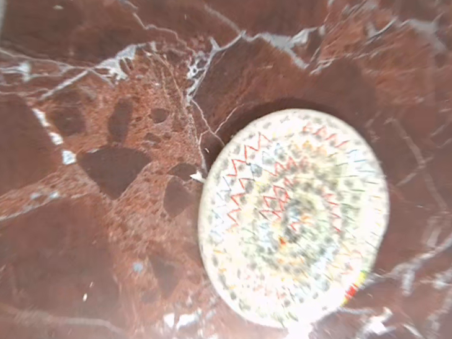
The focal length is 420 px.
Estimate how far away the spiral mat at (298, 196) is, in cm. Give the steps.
Real size ≈ 10.7 cm
Edges: (254, 322), (327, 114)
Size in the image = √((327 − 254)² + (322 − 114)²) = 220 px
Distance from the camera = focal length × real size / size in the image = 420 × 10.7 / 220 = 20.4 cm
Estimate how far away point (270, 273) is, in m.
0.21
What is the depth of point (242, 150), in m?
0.21
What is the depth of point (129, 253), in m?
0.20
